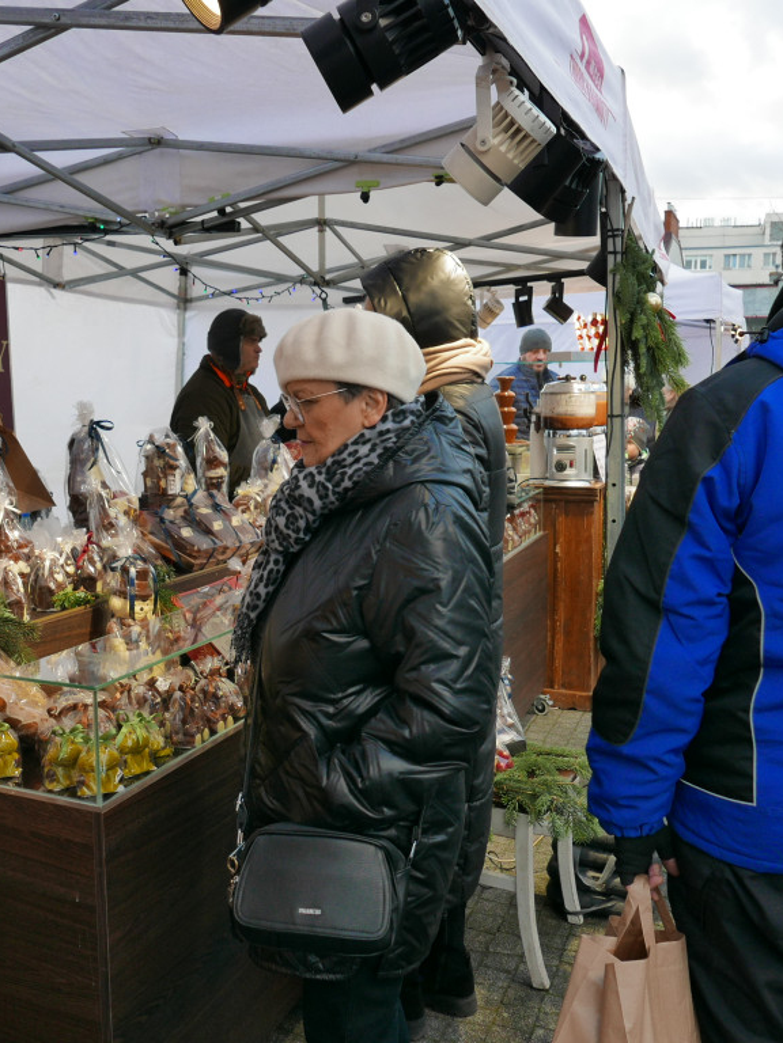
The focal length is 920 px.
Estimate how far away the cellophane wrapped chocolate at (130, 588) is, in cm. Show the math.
Edge pixels: (134, 553), (134, 622)
Real size ≈ 18.4 cm
Size in the image = 622 - 553 = 69 px
Distance from the camera = focal length × real size / size in the image = 920 × 18.4 / 69 = 245.3 cm
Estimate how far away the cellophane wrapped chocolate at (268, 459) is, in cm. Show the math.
Edge pixels: (280, 417), (258, 495)
Real size ≈ 34.5 cm
Size in the image = √((280 - 258)² + (495 - 417)²) = 81 px
Distance from the camera = focal length × real size / size in the image = 920 × 34.5 / 81 = 391.9 cm
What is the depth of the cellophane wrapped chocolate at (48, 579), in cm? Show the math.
Edge pixels: (46, 547), (46, 611)
Real size ≈ 17.1 cm
Size in the image = 611 - 547 = 64 px
Distance from the camera = focal length × real size / size in the image = 920 × 17.1 / 64 = 245.8 cm
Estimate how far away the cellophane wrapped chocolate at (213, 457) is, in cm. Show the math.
Edge pixels: (207, 417), (211, 491)
Real size ≈ 28.0 cm
Size in the image = √((211 - 207)² + (491 - 417)²) = 74 px
Distance from the camera = focal length × real size / size in the image = 920 × 28.0 / 74 = 348.1 cm
